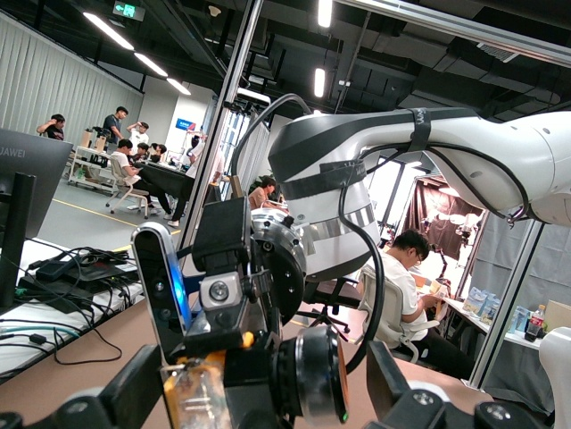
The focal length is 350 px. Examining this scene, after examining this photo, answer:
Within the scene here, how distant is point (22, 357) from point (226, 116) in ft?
2.93

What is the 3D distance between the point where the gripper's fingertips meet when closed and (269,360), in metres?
0.01

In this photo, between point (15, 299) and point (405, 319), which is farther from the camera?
point (405, 319)

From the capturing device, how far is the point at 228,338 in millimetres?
153

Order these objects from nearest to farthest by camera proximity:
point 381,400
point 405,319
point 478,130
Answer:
point 381,400
point 478,130
point 405,319

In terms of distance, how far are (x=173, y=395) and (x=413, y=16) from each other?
138.2cm

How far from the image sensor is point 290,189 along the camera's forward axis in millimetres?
383

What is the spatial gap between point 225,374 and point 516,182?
0.43m

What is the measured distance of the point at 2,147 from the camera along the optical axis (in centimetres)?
78.9

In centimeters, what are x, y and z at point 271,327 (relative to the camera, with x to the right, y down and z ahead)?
(-1.0, 6.4, 20.1)

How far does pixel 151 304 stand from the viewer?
19.5 centimetres

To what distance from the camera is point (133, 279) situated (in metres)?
1.27

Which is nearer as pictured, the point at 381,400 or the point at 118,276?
the point at 381,400

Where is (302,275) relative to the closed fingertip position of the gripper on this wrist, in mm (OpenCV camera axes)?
(23, -13, 136)

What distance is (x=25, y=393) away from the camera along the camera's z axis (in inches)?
24.39

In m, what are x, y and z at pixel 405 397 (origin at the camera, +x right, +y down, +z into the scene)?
(0.037, 0.056, 0.108)

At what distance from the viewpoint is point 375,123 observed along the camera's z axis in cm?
39.8

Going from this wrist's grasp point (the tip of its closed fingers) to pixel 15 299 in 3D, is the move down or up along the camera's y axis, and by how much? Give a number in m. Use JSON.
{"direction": "down", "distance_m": 0.146}

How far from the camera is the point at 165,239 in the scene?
199 mm

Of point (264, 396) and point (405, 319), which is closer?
point (264, 396)

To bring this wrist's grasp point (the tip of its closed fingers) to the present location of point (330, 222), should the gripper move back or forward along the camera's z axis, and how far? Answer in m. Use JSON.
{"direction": "forward", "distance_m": 0.209}

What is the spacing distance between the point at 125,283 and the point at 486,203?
1.15m

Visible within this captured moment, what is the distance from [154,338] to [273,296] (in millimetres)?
778

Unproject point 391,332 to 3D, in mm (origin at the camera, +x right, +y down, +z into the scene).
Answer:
(711, 784, 2381)

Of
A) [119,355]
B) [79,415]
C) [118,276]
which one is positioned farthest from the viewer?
[118,276]

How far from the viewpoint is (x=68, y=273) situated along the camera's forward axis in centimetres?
102.2

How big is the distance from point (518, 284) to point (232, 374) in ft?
4.58
